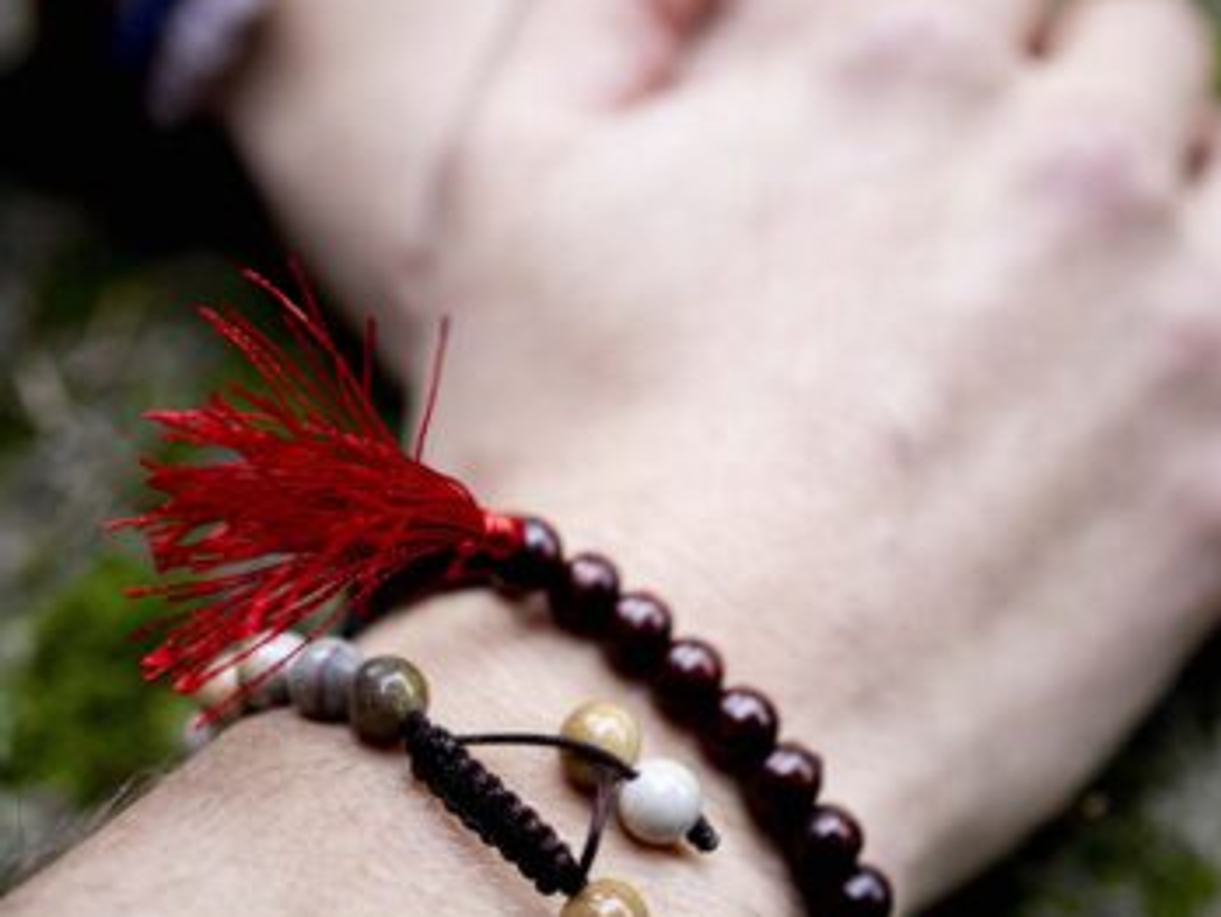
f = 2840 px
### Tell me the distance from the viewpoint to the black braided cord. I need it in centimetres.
Around 29.0 centimeters

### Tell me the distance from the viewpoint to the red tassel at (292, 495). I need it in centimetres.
Around 30.3 centimeters

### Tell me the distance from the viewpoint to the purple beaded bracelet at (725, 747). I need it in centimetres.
Around 31.4 centimeters

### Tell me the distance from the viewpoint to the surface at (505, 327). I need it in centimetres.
Around 36.7 centimeters

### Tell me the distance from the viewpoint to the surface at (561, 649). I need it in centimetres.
Around 31.9 centimeters

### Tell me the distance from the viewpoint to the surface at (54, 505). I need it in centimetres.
Around 39.7 centimeters

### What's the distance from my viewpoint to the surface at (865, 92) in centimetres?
Around 38.6 centimeters

